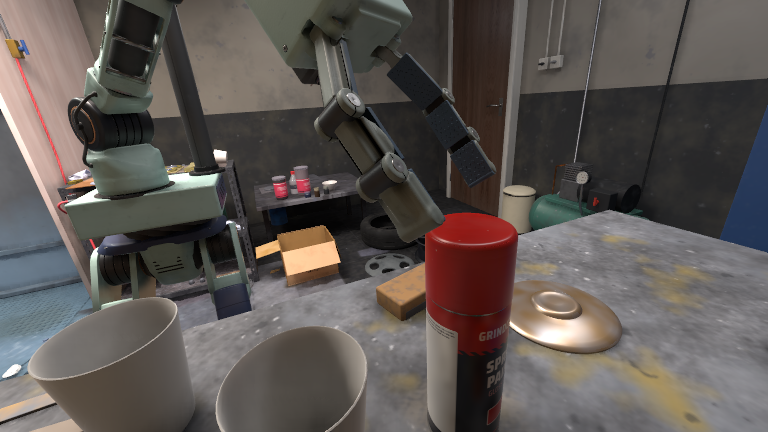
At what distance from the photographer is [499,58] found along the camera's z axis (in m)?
2.532

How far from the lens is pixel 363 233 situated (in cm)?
248.2

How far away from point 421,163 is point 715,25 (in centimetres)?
258.3

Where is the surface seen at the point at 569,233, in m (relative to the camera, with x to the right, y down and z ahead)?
(0.395, 0.037, 0.646)

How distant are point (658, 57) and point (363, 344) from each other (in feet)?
7.388

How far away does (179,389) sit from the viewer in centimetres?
28.2

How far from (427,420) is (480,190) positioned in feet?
9.764

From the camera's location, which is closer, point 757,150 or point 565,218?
point 757,150

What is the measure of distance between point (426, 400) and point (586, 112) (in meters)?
2.389

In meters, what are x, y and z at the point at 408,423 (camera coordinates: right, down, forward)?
(0.023, 0.196, 0.286)

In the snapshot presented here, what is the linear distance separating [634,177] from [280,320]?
2268 mm

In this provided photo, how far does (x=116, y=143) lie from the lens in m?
0.626

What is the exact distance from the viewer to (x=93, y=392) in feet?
0.745

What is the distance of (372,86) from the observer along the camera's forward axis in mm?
3246

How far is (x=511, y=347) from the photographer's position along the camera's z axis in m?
0.365

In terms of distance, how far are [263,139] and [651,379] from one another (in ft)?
10.408

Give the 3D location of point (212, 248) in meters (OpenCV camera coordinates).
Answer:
(-0.487, 0.092, 0.862)

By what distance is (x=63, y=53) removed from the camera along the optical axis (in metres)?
1.933

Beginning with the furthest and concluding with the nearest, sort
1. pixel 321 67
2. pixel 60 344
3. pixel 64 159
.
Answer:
1. pixel 64 159
2. pixel 60 344
3. pixel 321 67

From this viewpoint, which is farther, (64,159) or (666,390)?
(64,159)

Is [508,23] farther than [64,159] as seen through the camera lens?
Yes

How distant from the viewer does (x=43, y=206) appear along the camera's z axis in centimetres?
205.4

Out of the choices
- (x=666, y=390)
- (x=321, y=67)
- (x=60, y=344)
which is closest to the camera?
(x=321, y=67)
